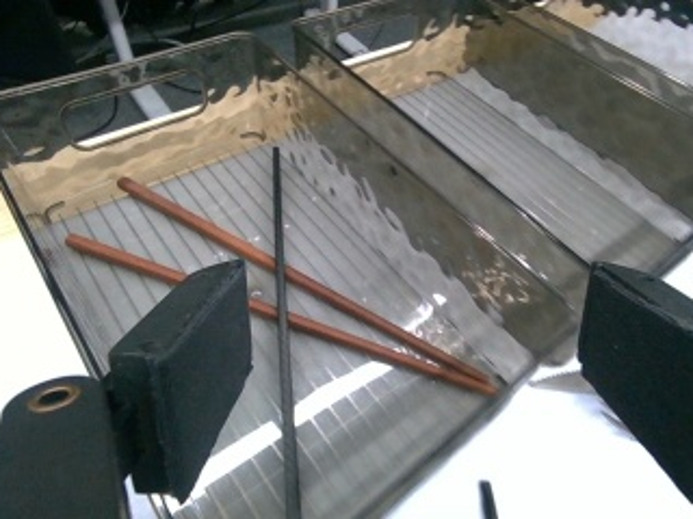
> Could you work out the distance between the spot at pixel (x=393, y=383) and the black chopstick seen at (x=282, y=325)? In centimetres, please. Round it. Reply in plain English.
The 3D distance between the spot at pixel (x=393, y=383) and the black chopstick seen at (x=282, y=325) comes to 6 cm.
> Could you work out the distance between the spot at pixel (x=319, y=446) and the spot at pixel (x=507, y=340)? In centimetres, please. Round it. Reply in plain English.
The 3D distance between the spot at pixel (x=319, y=446) and the spot at pixel (x=507, y=340) comes to 10 cm.
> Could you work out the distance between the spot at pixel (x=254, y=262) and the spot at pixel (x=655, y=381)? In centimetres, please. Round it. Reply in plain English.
The 3D distance between the spot at pixel (x=254, y=262) and the spot at pixel (x=655, y=381) comes to 23 cm.
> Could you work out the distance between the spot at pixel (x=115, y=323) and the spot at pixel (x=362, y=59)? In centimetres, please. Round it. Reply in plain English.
The 3D distance between the spot at pixel (x=115, y=323) and the spot at pixel (x=362, y=59) comes to 26 cm.
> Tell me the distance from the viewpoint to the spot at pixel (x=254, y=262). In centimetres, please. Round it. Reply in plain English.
From the viewpoint of this photo, the spot at pixel (x=254, y=262) is 28 cm away.
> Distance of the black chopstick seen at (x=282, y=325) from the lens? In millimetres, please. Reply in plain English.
The black chopstick seen at (x=282, y=325) lies at roughly 247 mm from the camera.
